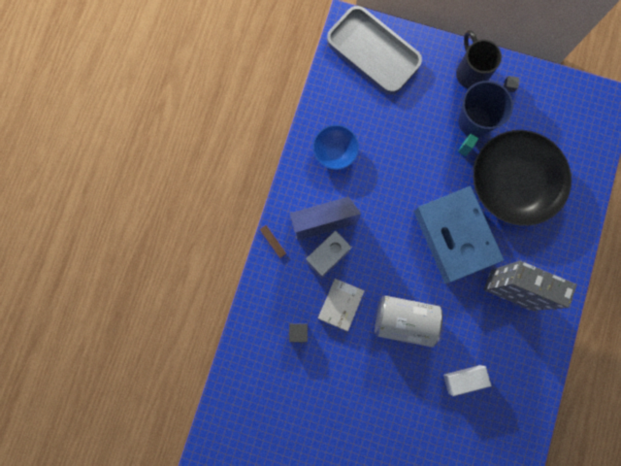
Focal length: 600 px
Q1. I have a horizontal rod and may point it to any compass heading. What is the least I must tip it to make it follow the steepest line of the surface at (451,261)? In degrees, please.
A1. 0

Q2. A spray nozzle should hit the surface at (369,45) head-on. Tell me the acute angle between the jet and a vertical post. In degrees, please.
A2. 0

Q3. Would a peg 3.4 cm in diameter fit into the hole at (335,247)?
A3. nope

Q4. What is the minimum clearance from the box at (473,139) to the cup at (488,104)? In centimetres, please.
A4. 0.8

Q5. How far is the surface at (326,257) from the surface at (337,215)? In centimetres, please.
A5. 7.9

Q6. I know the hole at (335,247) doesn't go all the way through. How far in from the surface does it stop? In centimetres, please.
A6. 2.6

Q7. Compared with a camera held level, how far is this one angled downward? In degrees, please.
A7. 81

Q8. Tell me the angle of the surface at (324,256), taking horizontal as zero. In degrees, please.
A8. 0

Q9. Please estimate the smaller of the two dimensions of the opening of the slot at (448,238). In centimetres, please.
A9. 1.5

